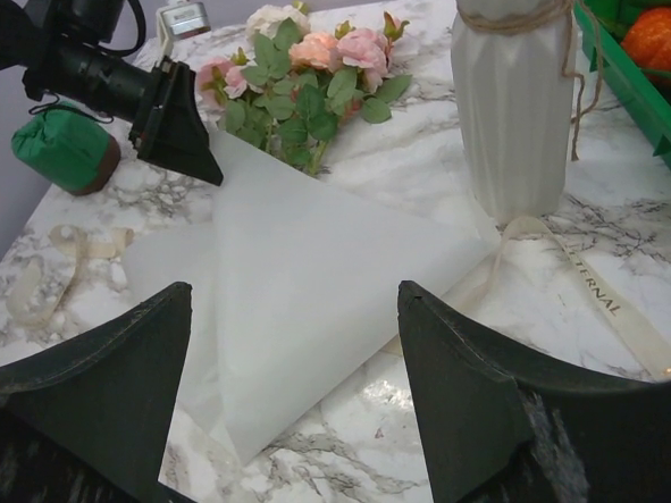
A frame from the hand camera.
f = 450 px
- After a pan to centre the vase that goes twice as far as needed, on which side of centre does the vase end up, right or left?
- left
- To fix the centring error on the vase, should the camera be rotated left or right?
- right
